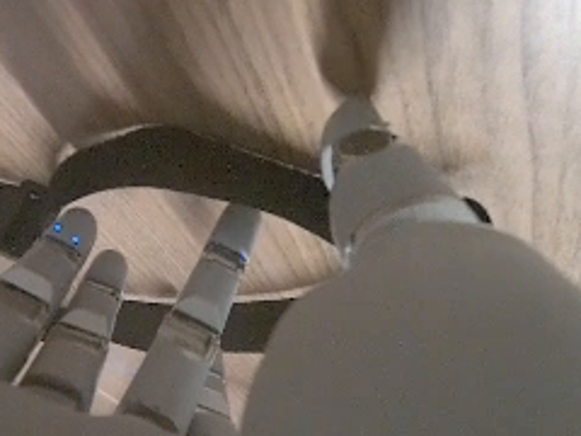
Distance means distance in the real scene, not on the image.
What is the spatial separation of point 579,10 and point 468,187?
0.057 m

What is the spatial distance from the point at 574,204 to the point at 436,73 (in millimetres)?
60

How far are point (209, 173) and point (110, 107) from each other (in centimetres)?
4.0

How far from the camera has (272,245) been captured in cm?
21.0

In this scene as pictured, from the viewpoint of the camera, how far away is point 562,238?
7.15 inches

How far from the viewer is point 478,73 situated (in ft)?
0.455

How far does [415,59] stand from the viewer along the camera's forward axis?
0.138 m

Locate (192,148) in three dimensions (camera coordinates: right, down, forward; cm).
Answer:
(-3.2, -2.0, 17.1)

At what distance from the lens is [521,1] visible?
12.3 cm

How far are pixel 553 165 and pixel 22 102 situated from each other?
0.537 ft

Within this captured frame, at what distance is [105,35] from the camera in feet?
0.491

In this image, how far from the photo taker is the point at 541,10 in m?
0.124

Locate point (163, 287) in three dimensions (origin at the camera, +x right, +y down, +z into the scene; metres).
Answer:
(-0.068, 0.034, 0.277)

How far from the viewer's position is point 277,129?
0.166 meters

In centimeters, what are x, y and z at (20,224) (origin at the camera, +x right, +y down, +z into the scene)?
(-10.7, 0.2, 20.1)

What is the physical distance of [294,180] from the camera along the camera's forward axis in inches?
6.49
